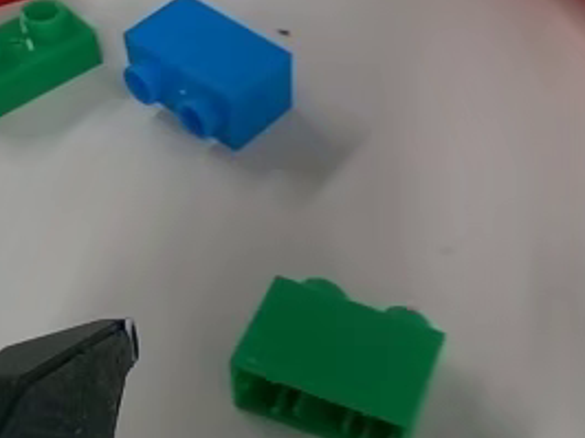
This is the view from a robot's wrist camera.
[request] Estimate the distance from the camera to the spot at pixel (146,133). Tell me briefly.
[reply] 21.1 cm or so.
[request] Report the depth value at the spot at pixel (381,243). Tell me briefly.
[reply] Looks like 18.7 cm.
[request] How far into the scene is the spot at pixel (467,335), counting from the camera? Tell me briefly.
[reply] That's 17.0 cm.
